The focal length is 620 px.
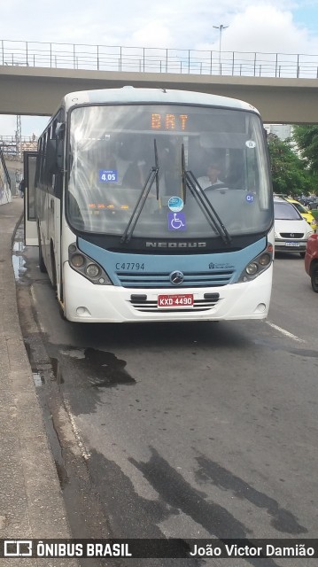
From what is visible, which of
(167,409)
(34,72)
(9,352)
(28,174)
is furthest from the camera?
(34,72)

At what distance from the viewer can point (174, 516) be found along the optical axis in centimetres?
372

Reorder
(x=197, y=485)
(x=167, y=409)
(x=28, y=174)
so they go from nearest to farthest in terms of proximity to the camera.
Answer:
(x=197, y=485)
(x=167, y=409)
(x=28, y=174)

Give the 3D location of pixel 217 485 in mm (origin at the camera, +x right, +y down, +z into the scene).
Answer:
(389, 1348, 4121)

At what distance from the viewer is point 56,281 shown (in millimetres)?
8477

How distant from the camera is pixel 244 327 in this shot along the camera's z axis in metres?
8.80

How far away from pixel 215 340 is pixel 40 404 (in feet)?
9.97

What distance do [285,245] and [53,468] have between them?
49.5ft

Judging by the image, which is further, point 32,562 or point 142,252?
point 142,252

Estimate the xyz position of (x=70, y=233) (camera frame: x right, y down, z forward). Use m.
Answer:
(-1.00, -0.57, 7.02)

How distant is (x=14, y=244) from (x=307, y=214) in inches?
429

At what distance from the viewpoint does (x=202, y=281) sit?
7121 mm

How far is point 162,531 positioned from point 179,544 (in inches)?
5.9

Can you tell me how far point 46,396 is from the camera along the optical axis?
5.78m

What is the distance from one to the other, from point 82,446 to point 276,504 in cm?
154

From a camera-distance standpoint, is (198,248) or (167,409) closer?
(167,409)

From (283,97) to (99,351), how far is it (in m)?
29.6

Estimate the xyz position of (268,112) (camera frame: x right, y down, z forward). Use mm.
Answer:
(5996, -9308, 33781)

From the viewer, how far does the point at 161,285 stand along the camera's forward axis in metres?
7.04

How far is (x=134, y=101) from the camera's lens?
23.8 feet

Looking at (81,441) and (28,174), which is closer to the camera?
(81,441)

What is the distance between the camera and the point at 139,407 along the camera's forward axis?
18.2ft

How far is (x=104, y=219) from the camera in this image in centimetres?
696
